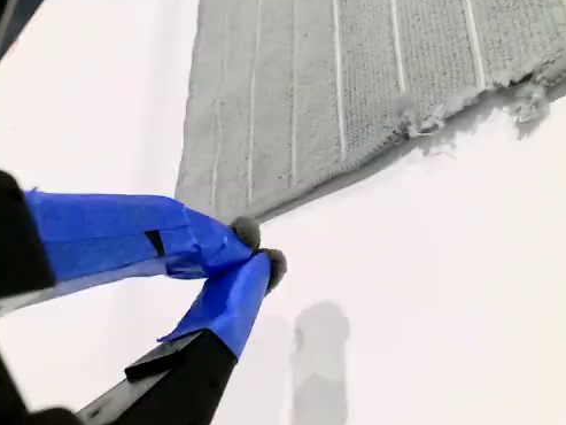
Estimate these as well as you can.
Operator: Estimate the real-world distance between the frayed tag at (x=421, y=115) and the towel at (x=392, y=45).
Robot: 3.5 centimeters
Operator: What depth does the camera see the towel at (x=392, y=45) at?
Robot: 17.0 centimeters
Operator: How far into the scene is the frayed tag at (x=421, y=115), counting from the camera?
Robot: 14.9 centimeters
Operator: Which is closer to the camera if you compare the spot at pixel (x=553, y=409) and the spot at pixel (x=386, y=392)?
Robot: The spot at pixel (x=553, y=409)
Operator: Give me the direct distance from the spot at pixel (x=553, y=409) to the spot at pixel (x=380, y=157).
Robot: 8.5 centimeters
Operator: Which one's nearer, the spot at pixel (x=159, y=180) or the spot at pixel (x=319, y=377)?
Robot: The spot at pixel (x=319, y=377)
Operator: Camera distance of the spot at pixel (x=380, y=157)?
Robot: 16.2 centimeters
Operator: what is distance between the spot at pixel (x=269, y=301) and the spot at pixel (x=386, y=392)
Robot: 5.7 centimeters
